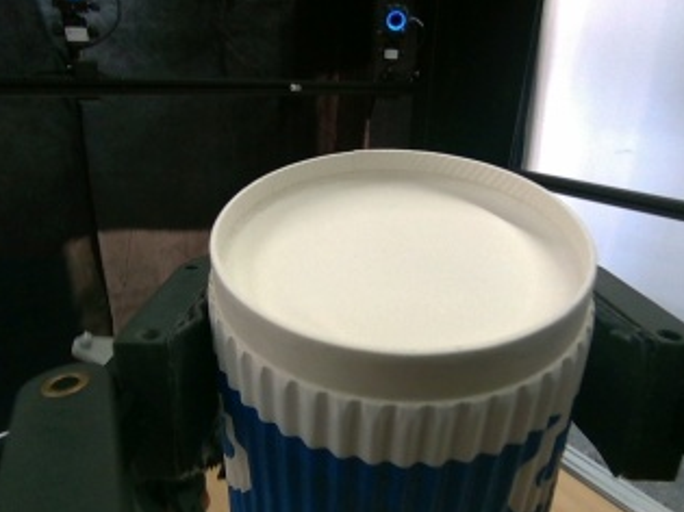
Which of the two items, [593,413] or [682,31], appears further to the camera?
[682,31]

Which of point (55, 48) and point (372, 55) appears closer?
point (55, 48)

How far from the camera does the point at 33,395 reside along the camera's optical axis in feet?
0.200

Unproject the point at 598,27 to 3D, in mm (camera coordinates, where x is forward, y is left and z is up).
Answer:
(1469, -807, 722)

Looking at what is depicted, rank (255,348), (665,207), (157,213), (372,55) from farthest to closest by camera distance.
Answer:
(372,55) → (157,213) → (665,207) → (255,348)

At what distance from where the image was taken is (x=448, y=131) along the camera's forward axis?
1586mm

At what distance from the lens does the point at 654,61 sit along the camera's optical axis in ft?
4.601

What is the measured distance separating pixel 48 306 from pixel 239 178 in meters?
0.602

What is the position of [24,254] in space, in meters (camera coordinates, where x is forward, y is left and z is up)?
(1.130, 0.761, 0.003)

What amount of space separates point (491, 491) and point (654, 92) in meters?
1.737

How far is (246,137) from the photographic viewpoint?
4.453 ft

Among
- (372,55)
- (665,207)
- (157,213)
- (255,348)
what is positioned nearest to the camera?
(255,348)

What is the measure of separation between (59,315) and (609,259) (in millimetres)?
1744

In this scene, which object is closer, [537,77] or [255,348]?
[255,348]

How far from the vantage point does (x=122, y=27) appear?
3.579ft

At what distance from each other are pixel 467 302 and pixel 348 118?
155.2cm

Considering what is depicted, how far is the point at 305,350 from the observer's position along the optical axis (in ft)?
0.183

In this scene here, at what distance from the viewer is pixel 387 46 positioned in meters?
1.429

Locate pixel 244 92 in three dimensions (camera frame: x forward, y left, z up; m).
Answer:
(1.262, 0.261, 0.439)

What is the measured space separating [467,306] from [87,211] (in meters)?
1.322

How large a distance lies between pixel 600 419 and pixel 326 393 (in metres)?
0.049

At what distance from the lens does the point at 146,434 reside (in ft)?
0.223

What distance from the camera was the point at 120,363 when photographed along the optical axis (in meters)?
0.065
